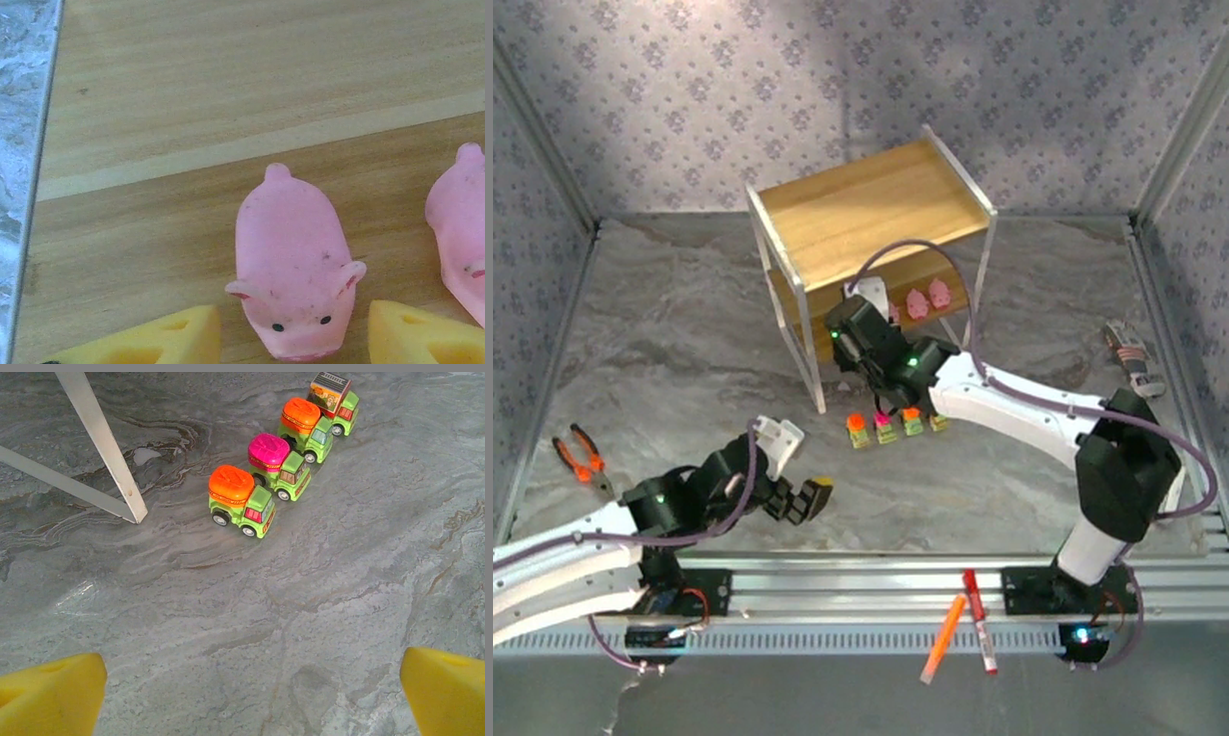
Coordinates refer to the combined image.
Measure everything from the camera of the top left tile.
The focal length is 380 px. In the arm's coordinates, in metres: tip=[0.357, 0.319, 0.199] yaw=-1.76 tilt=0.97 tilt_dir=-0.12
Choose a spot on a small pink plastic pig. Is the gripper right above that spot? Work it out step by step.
Small pink plastic pig: pixel (289, 245)
Where the gripper would land: (294, 320)
Error right in the image: about 0.000 m
Error up in the image: about 0.016 m
Image right, in the arm's axes = (cos(yaw), sin(yaw)) = (cos(-1.76), sin(-1.76)) = (-0.188, -0.982)
Image up, in the arm's axes = (-sin(yaw), cos(yaw)) = (0.982, -0.188)
Move = error right * image right + error up * image up = 0.000 * (-0.188, -0.982) + 0.016 * (0.982, -0.188) = (0.016, -0.003) m
Goal = tip + move = (0.357, 0.319) + (0.016, -0.003) = (0.373, 0.316) m
Distance to move = sqrt(0.016^2 + (-0.003)^2) = 0.016 m
Lined up (within 0.02 m)? 0.016 < 0.02, so yes
